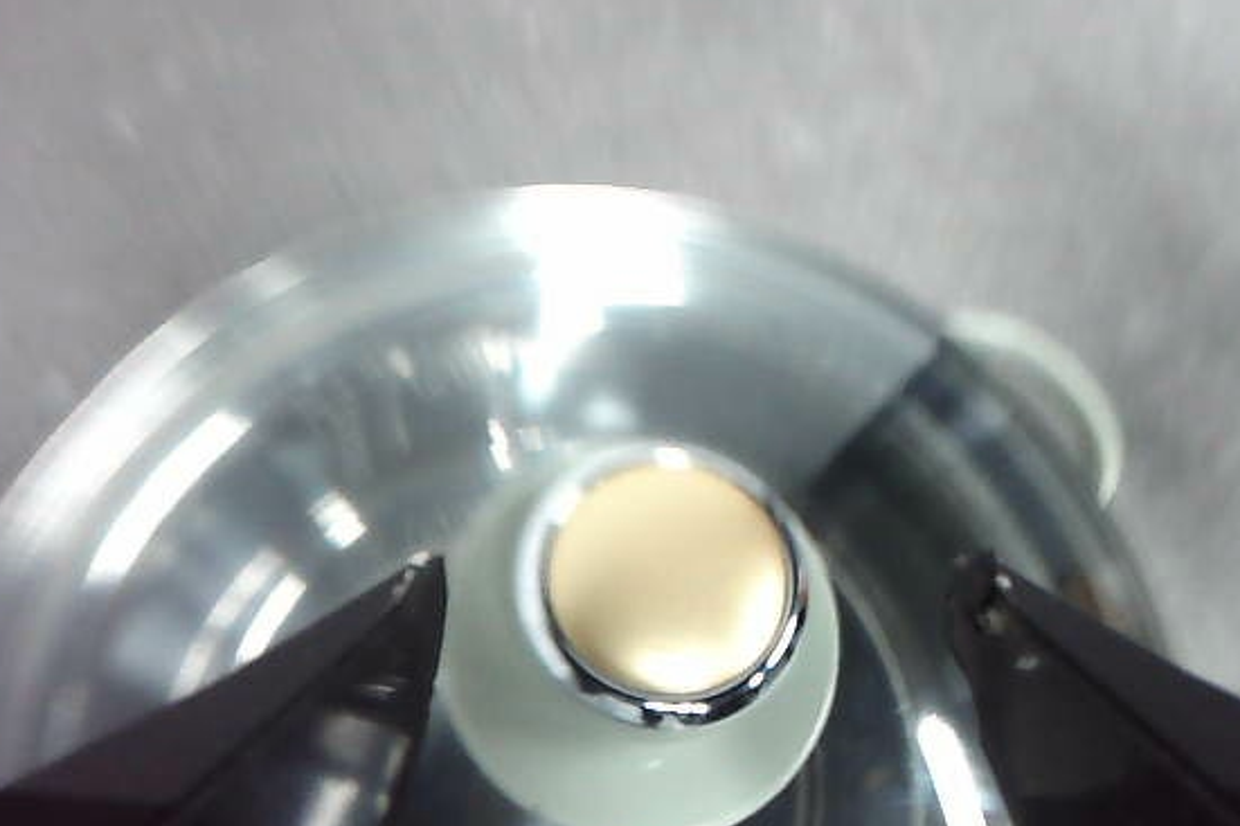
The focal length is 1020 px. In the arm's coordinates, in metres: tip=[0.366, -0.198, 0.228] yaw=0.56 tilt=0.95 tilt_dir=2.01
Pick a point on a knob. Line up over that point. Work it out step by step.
Knob: at (667, 593)
Going straight down, the gripper lands at: (674, 651)
Error right in the image ~ -0.001 m
Error up in the image ~ 0.009 m
Image right, in the arm's axes = (cos(yaw), sin(yaw)) = (cos(0.56), sin(0.56)) = (0.847, 0.531)
Image up, in the arm's axes = (-sin(yaw), cos(yaw)) = (-0.531, 0.847)
Move = error right * image right + error up * image up = -0.001 * (0.847, 0.531) + 0.009 * (-0.531, 0.847) = (-0.006, 0.007) m
Target = tip + move = (0.366, -0.198) + (-0.006, 0.007) = (0.360, -0.191) m
Distance to move = sqrt((-0.006)**2 + 0.007**2) = 0.009 m
Lined up to begin with (within 0.02 m)? 0.009 < 0.02, so yes
